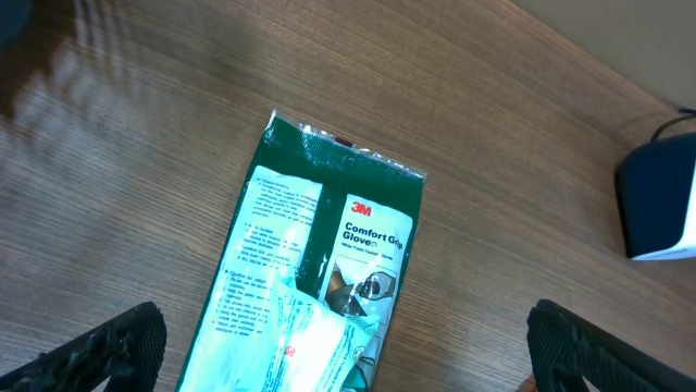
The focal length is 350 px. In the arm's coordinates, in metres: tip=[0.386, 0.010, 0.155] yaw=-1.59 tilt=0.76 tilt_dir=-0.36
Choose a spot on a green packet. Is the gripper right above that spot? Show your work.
Green packet: pixel (306, 289)
Where the gripper would land: (283, 300)
Offset right in the image ≈ 0.015 m
Offset up in the image ≈ 0.007 m
Image right, in the arm's axes = (cos(yaw), sin(yaw)) = (cos(-1.59), sin(-1.59)) = (-0.019, -1.000)
Image up, in the arm's axes = (-sin(yaw), cos(yaw)) = (1.000, -0.019)
Move = offset right × image right + offset up × image up = 0.015 × (-0.019, -1.000) + 0.007 × (1.000, -0.019) = (0.007, -0.015) m
New position = tip + move = (0.386, 0.010) + (0.007, -0.015) = (0.393, -0.005) m
Distance to move = √(0.007² + (-0.015)²) = 0.017 m
Lined up (within 0.02 m)? 0.017 < 0.02, so yes
